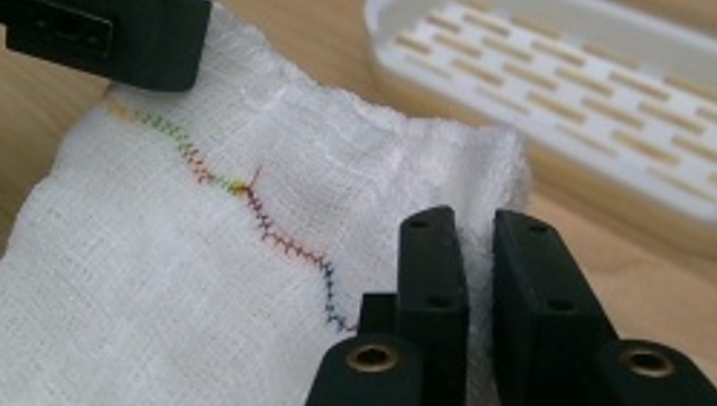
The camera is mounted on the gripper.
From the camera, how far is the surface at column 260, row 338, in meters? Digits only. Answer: 0.118
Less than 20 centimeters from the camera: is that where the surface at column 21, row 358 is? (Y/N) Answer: Y.
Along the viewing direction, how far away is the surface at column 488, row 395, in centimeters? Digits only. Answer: 9.3
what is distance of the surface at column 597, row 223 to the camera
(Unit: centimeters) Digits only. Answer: 18.1
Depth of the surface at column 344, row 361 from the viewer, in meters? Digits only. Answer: 0.068
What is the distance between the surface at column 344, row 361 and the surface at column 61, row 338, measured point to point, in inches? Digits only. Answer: 3.8
